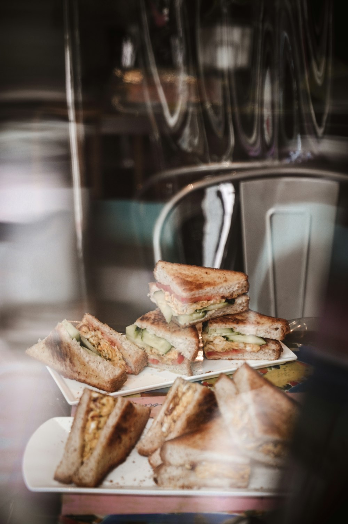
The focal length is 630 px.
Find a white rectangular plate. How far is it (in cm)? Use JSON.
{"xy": [122, 475], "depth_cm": 74.0}
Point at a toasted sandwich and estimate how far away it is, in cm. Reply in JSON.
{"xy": [257, 415], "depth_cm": 63.0}
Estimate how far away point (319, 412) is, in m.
0.540
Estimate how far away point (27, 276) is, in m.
0.937
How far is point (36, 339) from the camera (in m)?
0.931
